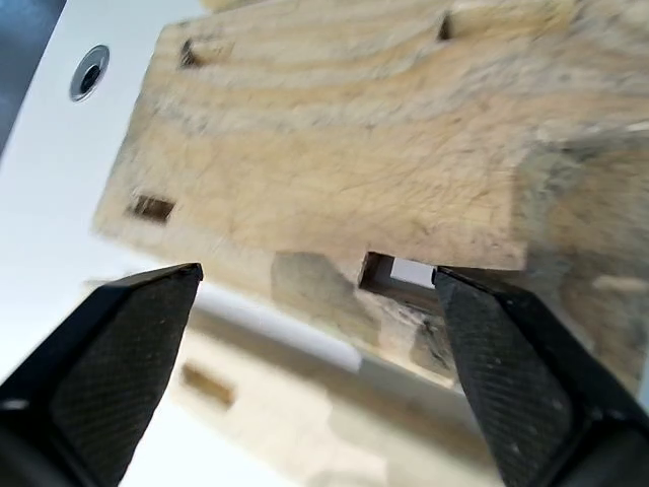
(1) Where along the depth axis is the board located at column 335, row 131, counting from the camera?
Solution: Approx. 122 millimeters.
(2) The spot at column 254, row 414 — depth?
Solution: Approx. 130 millimeters.
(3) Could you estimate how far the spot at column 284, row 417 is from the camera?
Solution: Approx. 124 millimeters.
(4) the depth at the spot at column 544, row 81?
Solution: Approx. 94 millimeters.
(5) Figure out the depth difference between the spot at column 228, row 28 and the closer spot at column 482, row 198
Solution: Approx. 61 millimeters.
